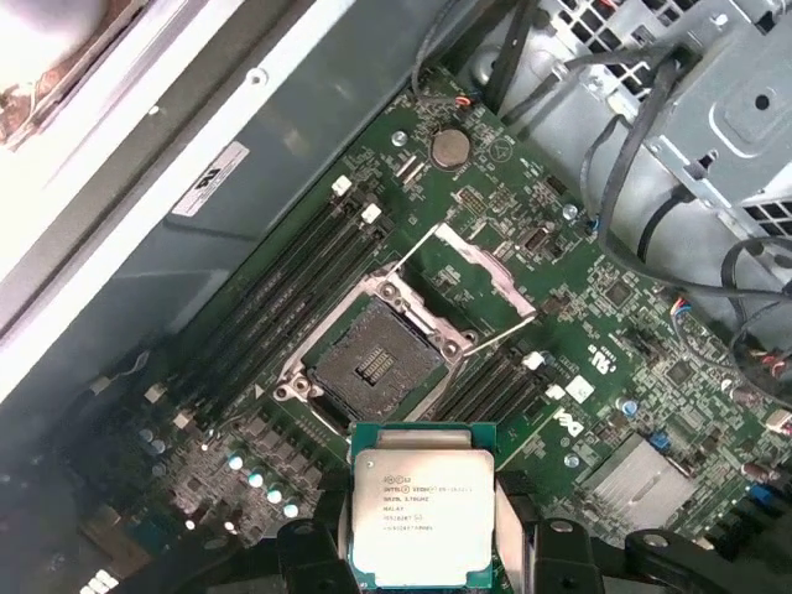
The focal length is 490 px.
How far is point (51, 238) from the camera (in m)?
0.12
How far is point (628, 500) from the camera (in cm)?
27.4
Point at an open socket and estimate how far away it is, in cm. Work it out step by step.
Pixel: (371, 366)
Edge pixels: (320, 417), (424, 303)
Size in the image = √((424 - 320)² + (417 - 303)²) = 154 px
Physical size ≈ 8.7 cm
Depth = focal length · physical size / size in the image = 490 · 8.7 / 154 = 27.7 cm
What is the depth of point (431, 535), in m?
0.14
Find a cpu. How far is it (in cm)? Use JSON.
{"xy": [422, 503], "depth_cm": 14.3}
